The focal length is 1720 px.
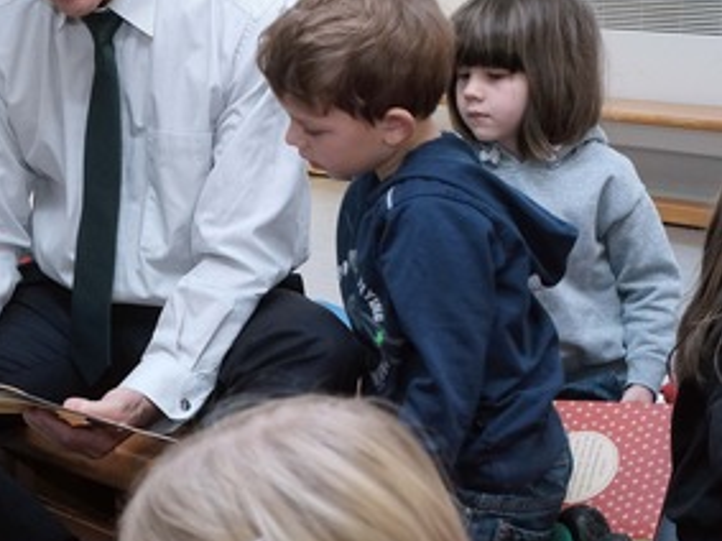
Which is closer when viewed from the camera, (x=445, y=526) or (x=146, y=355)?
(x=445, y=526)

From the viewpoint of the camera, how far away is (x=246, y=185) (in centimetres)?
256

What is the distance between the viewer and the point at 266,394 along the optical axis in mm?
2415

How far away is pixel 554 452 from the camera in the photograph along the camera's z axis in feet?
7.69

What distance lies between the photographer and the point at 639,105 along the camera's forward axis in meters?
5.66

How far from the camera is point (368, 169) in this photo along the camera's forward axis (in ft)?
7.57

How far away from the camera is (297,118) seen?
2.26 m

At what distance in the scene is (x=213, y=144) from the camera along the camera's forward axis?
2616 millimetres

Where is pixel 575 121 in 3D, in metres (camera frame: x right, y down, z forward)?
(0.37, -0.26, 2.97)

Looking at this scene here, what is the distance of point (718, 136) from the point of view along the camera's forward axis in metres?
5.55

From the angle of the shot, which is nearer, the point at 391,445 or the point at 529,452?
the point at 391,445

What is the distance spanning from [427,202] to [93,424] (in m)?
0.57

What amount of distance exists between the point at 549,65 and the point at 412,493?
6.18 feet

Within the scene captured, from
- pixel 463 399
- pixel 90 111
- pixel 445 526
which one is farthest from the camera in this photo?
pixel 90 111

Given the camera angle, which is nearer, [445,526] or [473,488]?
[445,526]

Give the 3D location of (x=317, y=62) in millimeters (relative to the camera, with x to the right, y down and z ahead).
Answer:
(-55, -263, 2185)

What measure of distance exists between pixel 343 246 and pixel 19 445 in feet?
2.12

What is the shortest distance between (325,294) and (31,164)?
1.85 meters

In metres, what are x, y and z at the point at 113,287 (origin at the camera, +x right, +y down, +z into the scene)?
(-0.38, 0.03, 2.60)

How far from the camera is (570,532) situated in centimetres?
250

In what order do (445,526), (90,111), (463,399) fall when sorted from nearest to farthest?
(445,526), (463,399), (90,111)

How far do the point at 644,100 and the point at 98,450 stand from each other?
376 cm

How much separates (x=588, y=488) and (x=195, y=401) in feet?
2.10
